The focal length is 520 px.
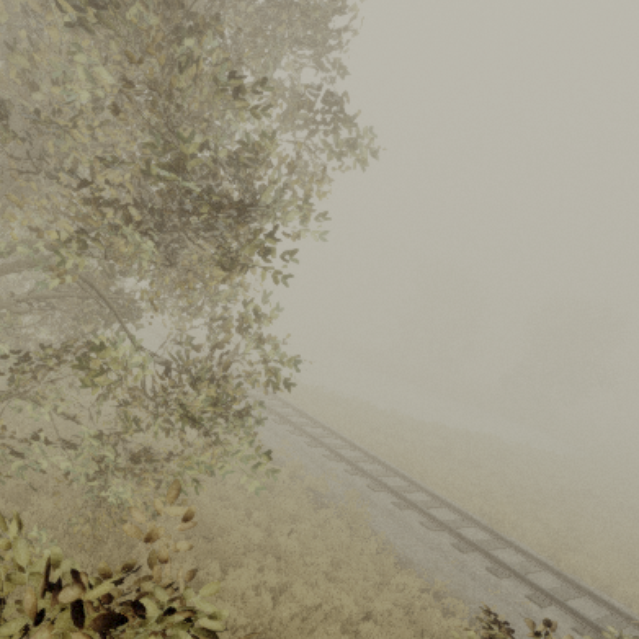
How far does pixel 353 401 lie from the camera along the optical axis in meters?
27.6

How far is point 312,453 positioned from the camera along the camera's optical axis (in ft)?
52.6

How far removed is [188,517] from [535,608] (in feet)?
32.4

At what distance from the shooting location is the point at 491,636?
5515mm

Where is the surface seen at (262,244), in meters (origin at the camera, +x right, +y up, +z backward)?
(-0.56, 0.68, -5.11)

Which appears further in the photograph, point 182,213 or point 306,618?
point 306,618

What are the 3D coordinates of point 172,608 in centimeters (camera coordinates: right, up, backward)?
(-81, -161, -263)

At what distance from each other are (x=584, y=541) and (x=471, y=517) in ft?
19.4

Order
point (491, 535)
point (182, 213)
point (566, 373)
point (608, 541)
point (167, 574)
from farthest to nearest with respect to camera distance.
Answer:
point (566, 373) > point (608, 541) > point (491, 535) > point (182, 213) > point (167, 574)

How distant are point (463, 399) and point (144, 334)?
32088mm

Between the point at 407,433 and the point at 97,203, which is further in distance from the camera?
the point at 407,433

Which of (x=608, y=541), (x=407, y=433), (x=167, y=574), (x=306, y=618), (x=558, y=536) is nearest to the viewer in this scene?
(x=167, y=574)

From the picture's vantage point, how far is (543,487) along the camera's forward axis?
2303 cm

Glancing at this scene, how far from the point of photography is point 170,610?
2.64 m

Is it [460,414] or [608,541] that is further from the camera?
[460,414]

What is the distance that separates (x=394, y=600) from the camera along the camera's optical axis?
9745 mm

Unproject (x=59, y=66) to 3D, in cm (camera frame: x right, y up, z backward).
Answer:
(-205, 194, -426)
